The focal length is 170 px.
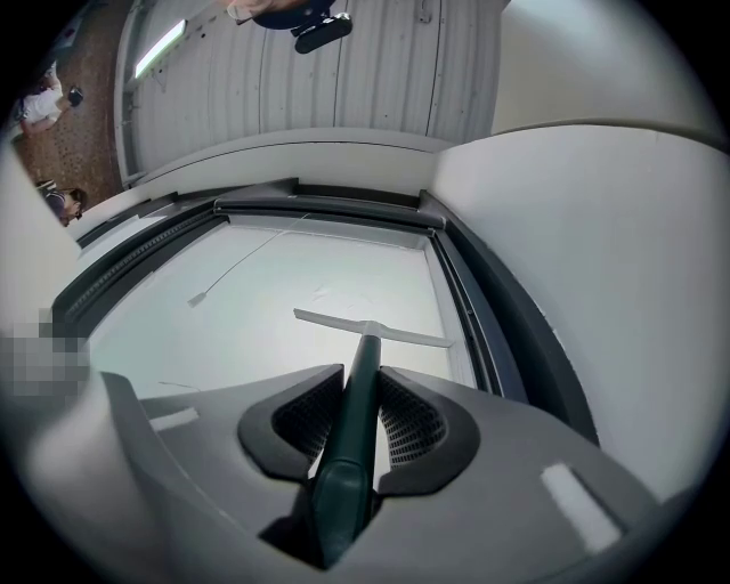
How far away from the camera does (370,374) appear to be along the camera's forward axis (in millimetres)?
108

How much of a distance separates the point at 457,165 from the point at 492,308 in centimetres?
55.6

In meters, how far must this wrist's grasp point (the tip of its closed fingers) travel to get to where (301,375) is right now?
0.04

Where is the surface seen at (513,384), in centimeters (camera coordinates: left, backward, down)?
(-14.0, -12.1, 9.2)

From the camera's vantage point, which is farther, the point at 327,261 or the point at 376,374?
the point at 327,261

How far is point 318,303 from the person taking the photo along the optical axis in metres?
0.30

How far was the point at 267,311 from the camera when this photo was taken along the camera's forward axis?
0.27m

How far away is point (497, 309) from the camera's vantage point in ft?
0.66

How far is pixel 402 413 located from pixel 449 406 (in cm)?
3.0

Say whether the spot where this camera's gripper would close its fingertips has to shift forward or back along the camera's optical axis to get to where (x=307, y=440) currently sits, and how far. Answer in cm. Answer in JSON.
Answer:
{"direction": "back", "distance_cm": 4.5}

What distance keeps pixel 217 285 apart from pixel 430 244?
0.52 m

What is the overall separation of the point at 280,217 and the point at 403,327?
18.61 inches

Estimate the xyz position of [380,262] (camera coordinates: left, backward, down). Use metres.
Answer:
(-0.036, -0.431, -0.062)

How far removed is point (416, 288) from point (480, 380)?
0.768 ft

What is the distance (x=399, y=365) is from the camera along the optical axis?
0.23 m

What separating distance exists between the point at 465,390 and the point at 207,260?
1.880ft

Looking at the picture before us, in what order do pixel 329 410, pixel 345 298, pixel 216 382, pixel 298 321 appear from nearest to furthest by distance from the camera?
pixel 329 410 < pixel 216 382 < pixel 298 321 < pixel 345 298

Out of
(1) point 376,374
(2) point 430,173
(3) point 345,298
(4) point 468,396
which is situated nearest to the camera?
(4) point 468,396

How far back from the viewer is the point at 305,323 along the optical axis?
0.865ft

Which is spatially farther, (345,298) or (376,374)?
(345,298)

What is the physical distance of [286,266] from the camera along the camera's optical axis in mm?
379

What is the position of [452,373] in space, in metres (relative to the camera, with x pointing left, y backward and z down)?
(-0.119, -0.211, 0.119)

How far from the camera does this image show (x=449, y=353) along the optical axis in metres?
0.23

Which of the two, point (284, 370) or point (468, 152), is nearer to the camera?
point (284, 370)

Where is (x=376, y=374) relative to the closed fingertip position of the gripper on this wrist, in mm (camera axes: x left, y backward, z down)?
(-14, -2, 6)

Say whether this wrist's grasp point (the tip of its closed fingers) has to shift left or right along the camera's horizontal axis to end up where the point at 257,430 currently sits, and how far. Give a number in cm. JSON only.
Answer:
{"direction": "left", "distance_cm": 2.5}

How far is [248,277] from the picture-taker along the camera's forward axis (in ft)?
1.09
